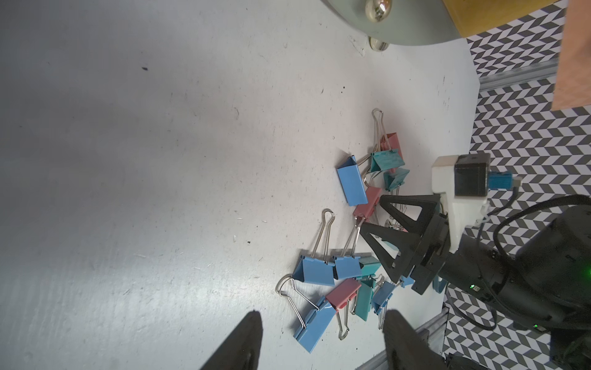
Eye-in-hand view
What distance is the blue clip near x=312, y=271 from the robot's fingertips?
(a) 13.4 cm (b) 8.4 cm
(a) 13.4 cm
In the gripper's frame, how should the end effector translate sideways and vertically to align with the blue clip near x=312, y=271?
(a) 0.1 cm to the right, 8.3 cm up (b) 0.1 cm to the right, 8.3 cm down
(b) 0.1 cm to the right, 8.3 cm down
